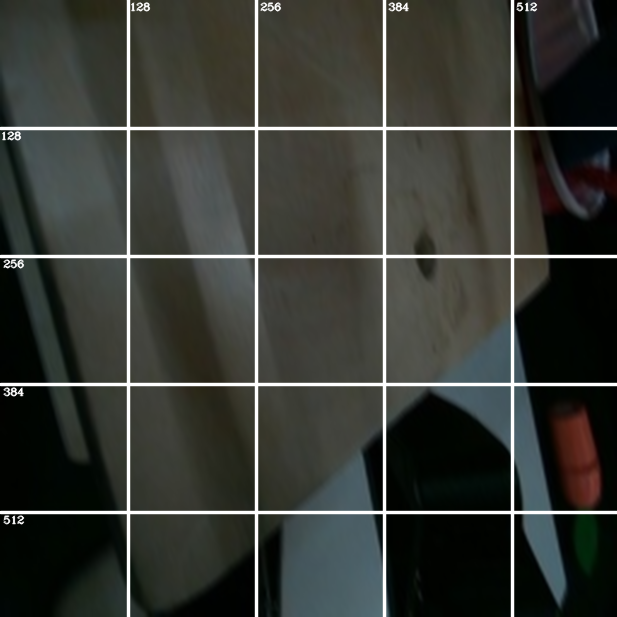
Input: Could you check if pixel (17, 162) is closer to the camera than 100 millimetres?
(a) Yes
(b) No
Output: (a) Yes
